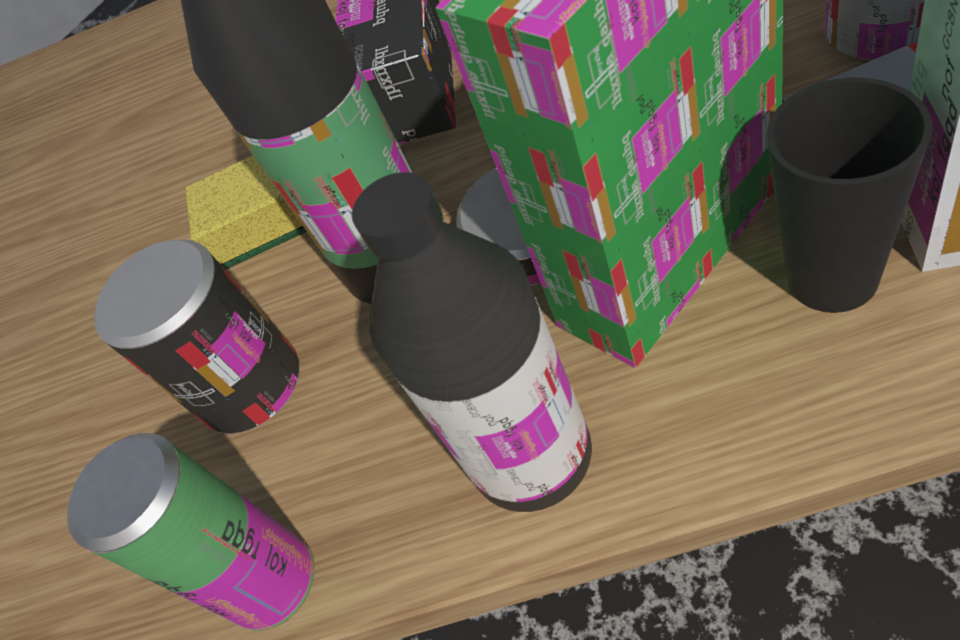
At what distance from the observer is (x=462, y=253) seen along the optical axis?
29.6 centimetres

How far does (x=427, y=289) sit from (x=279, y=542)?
18.4cm

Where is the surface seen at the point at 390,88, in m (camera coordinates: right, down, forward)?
(-0.065, -0.168, 0.578)

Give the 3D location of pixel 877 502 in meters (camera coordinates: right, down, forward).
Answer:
(0.505, 0.232, 1.011)

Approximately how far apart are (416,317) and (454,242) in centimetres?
3.1

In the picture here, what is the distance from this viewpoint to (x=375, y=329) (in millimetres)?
319

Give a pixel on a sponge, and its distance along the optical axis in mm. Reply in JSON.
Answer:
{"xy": [239, 213], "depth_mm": 565}

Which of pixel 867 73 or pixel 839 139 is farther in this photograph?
pixel 867 73

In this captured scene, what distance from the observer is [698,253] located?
443 mm

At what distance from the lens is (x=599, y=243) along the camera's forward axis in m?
0.362

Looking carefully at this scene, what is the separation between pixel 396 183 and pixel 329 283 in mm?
283

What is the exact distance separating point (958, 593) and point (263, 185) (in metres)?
0.900

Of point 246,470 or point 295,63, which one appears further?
point 246,470

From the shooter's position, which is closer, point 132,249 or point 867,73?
point 867,73

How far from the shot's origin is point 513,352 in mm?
314

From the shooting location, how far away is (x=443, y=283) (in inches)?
11.48

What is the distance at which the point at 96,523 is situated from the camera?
32.5 cm

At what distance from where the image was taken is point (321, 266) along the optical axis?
0.568 m
